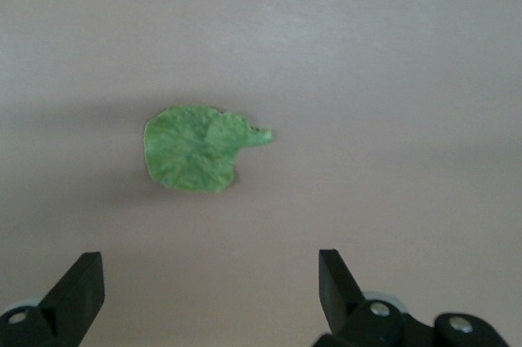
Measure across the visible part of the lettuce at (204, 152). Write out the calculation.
Actual size ≈ 10.0 cm
Endpoints: (198, 191), (213, 108)
Apparent size = √((213 − 198)² + (191 − 108)²) = 84 px
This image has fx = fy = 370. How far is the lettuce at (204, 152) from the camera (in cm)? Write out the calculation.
Depth = focal length × actual size / apparent size = 370 × 10.0 / 84 = 44.0 cm
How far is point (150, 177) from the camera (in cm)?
43.5
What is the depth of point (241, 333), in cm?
46.8
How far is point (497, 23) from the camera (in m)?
0.41
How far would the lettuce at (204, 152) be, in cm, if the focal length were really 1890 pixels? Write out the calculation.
Depth = focal length × actual size / apparent size = 1890 × 10.0 / 84 = 225.0 cm
